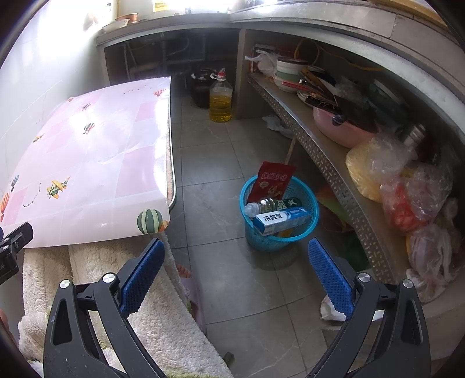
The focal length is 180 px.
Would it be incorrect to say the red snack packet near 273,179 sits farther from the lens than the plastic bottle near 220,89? yes
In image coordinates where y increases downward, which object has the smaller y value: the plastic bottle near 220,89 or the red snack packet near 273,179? the plastic bottle
